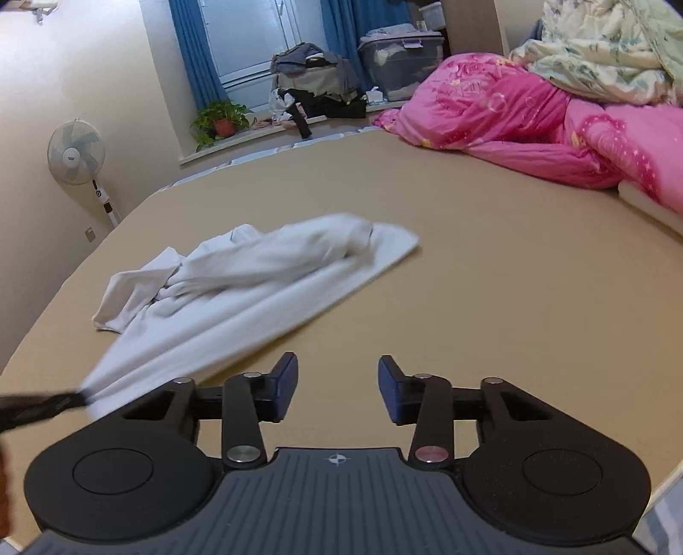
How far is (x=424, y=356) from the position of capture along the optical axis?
32.2 cm

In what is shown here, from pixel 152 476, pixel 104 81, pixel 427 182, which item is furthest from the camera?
pixel 104 81

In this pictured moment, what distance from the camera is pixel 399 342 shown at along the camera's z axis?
0.346 metres

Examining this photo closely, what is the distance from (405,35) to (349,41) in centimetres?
60.0

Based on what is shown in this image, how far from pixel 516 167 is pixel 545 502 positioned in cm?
85.8

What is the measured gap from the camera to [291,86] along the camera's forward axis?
181.1cm

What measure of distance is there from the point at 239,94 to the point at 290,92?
2.296 ft

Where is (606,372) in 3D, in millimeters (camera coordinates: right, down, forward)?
(278, 89, 238)

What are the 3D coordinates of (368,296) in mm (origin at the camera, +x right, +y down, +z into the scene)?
(37, 11, 421)

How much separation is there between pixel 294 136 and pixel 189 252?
4.755 ft

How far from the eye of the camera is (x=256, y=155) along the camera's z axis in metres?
1.378

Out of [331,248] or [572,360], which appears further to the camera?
[331,248]

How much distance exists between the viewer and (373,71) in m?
1.819

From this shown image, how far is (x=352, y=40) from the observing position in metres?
1.893

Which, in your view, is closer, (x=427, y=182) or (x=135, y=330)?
(x=135, y=330)

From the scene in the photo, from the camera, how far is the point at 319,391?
12.29 inches

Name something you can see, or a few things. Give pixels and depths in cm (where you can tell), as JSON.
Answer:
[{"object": "pale floral quilt", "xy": [611, 56]}, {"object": "garment", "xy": [239, 278], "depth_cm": 44.9}, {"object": "pink quilt", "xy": [534, 124], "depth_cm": 66.2}, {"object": "standing fan", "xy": [77, 158]}, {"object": "storage bin", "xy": [401, 64], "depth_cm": 163.2}, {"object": "potted plant", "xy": [222, 122], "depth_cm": 198.5}]

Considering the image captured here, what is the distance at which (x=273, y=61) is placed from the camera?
1800 mm
